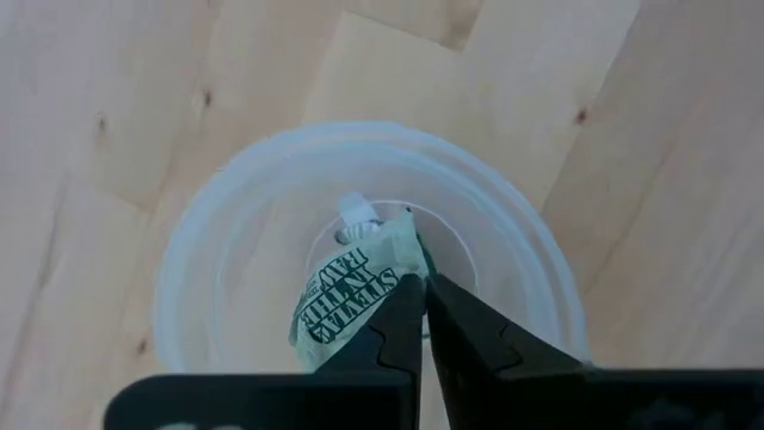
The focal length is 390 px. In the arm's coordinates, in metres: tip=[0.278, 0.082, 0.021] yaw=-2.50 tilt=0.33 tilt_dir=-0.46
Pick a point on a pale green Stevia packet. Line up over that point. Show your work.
Pale green Stevia packet: pixel (356, 276)
Where the gripper would land: (427, 266)
Error right in the image ≈ -0.018 m
Error up in the image ≈ 0.002 m
Image right, in the arm's axes = (cos(yaw), sin(yaw)) = (cos(-2.50), sin(-2.50)) = (-0.801, -0.598)
Image up, in the arm's axes = (-sin(yaw), cos(yaw)) = (0.598, -0.801)
Move = error right × image right + error up × image up = -0.018 × (-0.801, -0.598) + 0.002 × (0.598, -0.801) = (0.016, 0.009) m
Goal = tip + move = (0.278, 0.082) + (0.016, 0.009) = (0.294, 0.091) m
Length of the move = √(0.016² + 0.009²) = 0.018 m
Lined up to begin with (within 0.02 m)? 0.018 < 0.02, so yes
